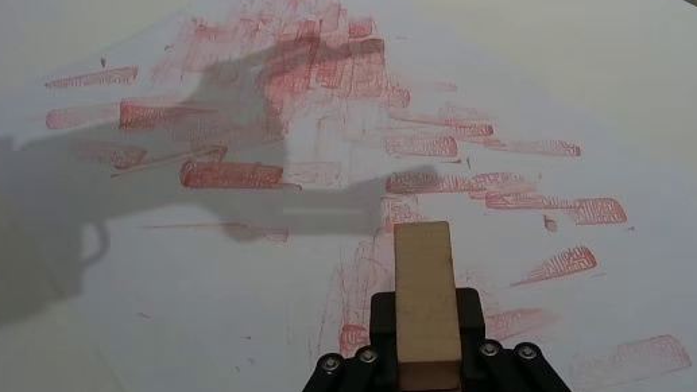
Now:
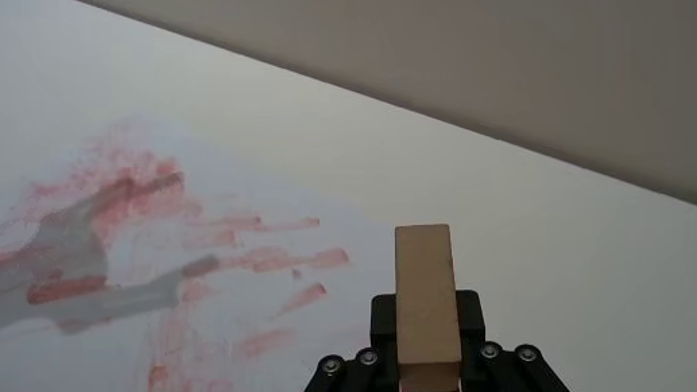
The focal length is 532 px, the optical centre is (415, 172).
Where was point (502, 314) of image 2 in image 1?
out of view
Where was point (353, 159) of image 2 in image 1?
[620, 66]
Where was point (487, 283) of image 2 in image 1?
out of view
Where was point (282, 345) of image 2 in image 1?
[532, 331]
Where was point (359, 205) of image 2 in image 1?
[633, 136]
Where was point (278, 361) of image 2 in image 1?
hidden
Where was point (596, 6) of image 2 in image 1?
out of view
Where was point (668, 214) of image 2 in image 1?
out of view
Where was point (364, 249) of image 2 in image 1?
[646, 206]
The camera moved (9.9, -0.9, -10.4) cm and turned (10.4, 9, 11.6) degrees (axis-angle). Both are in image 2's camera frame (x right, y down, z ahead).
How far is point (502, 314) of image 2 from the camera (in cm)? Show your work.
Same point in image 1: out of view, so can't triangulate
Estimated depth ≈ 30.7 cm
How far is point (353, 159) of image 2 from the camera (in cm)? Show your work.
Same point in image 1: (620, 66)
Lens distortion: small
With the camera's turn undone = (620, 66) rotated by (-10.4, -9, -11.6) degrees = (511, 138)
Disparity in x = 511 - 353 = 158 px
Pixels from centre = 511 - 415 = 96 px
Depth = (focal length · move right - pixels from centre · move ahead) / disparity = (532 · 9.9 - 96 · (-10.4)) / 158 = (5266.8 - (-998.4)) / 158 = 6265.2 / 158 = 39.7 cm
